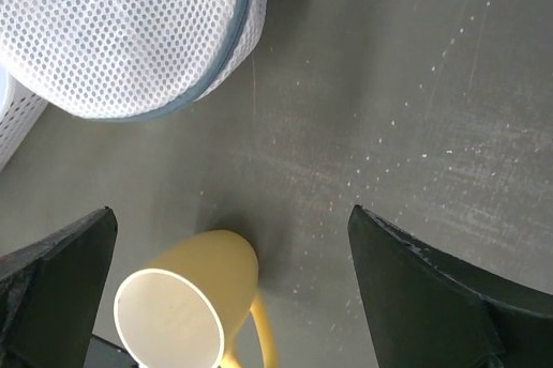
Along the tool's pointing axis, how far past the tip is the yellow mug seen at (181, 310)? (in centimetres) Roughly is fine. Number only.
3

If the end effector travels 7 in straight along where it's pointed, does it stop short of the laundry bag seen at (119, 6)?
No.

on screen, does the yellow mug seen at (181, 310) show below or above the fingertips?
Below.

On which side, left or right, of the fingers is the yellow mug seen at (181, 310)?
left

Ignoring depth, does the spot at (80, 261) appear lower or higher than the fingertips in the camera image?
Lower.

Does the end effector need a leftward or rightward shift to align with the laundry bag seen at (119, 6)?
left

